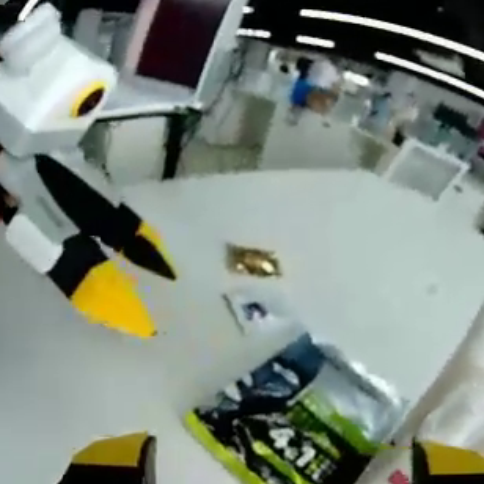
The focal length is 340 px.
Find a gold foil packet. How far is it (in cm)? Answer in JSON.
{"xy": [249, 261], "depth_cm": 39.2}
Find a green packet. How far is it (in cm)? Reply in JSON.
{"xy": [297, 426], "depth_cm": 23.0}
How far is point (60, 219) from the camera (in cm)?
14.5
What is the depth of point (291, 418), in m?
0.234
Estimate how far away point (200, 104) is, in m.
0.523
